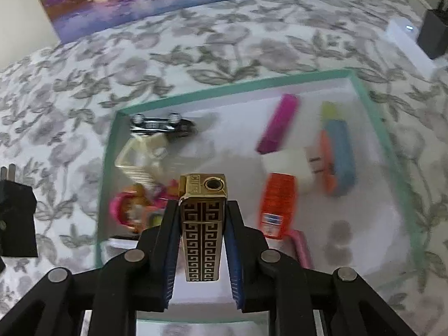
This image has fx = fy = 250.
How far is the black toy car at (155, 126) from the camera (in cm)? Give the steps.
Real size: about 7.2 cm
Edge pixels: (130, 126), (194, 126)
Size in the image = 194 - 130 = 64 px
Distance = focal length * real size / size in the image = 250 * 7.2 / 64 = 28.1 cm
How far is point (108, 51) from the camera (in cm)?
43.6
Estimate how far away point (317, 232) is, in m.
0.20
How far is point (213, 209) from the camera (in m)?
0.11
